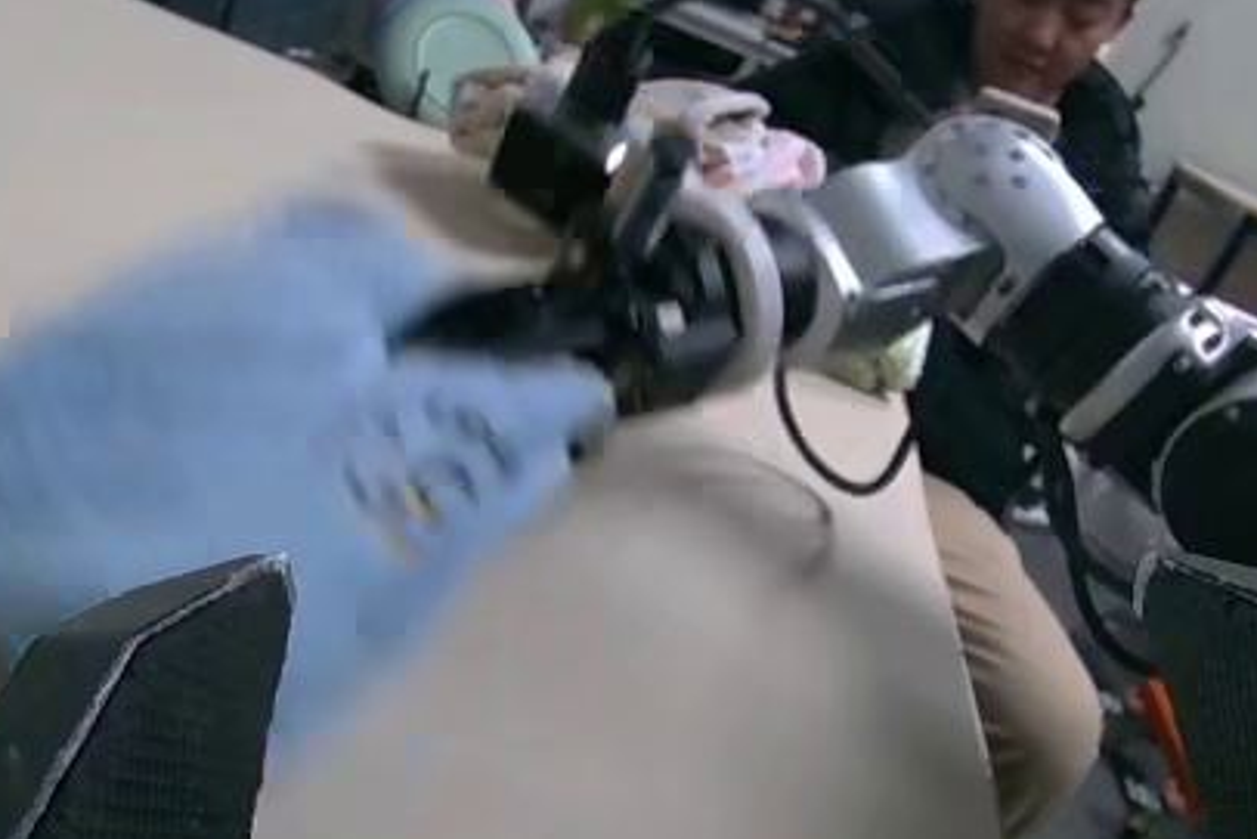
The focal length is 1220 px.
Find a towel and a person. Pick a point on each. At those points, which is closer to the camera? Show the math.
Towel: at (205, 441), depth ≈ 27.8 cm
Person: at (1054, 4), depth ≈ 123.9 cm
Comparison: 27.8 < 123.9
Closer to the camera: towel
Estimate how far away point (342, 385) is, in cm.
30.3
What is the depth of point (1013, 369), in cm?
42.8
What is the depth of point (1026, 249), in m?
0.409
